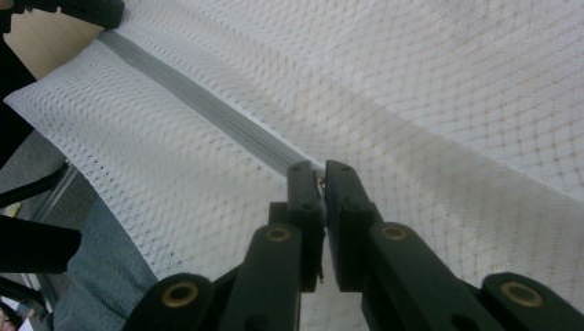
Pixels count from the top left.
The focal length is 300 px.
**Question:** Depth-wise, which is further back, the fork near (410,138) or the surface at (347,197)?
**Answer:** not found

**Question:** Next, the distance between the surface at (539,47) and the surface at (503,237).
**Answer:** about 9.2 cm

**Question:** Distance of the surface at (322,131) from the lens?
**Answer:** about 16.6 cm

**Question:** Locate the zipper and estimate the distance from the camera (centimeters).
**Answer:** (207,109), 19.1 cm

